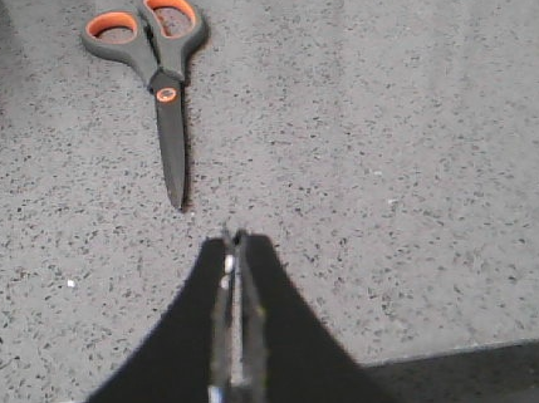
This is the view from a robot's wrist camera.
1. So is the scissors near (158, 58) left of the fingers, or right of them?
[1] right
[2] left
2
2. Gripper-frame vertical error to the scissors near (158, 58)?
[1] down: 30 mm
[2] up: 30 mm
1
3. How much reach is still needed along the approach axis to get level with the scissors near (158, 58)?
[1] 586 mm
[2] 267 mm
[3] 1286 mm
2
